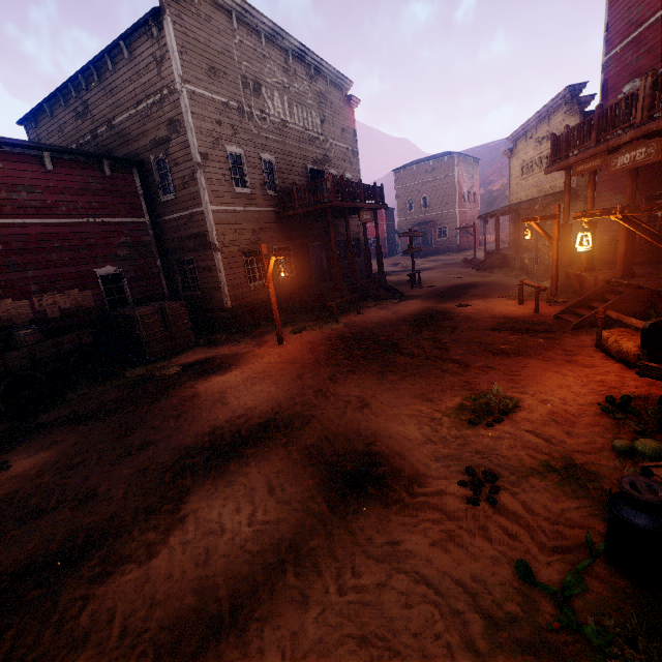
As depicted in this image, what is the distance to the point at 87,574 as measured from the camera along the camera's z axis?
11.9ft

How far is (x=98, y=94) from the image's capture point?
13.5 m

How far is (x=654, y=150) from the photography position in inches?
299

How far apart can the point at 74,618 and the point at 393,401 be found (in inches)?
200

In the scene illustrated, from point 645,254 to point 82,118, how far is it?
23.0 m

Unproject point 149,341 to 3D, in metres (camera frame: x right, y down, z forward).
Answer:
(-6.21, 0.37, 11.32)

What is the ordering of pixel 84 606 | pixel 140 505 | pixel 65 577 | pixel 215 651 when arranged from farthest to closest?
1. pixel 140 505
2. pixel 65 577
3. pixel 84 606
4. pixel 215 651

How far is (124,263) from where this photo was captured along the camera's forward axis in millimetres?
12594

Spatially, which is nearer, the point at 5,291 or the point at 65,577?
the point at 65,577

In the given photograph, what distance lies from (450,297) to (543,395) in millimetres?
10071

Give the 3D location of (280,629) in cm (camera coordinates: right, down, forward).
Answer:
(-43, 254, 282)

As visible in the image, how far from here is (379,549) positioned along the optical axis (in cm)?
342

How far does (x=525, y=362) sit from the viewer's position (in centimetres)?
741

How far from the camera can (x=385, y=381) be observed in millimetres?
7418

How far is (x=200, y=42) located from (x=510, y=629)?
667 inches

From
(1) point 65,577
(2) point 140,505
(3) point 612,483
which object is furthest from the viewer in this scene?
(2) point 140,505

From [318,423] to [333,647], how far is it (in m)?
3.50

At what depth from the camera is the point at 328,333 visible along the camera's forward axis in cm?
1209

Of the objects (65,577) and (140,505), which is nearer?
(65,577)

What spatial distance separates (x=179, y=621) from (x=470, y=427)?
437cm

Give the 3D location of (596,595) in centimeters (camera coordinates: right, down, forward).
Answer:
(221, 220, 276)

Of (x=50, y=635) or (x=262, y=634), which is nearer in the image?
(x=262, y=634)

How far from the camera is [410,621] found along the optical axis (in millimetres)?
2762
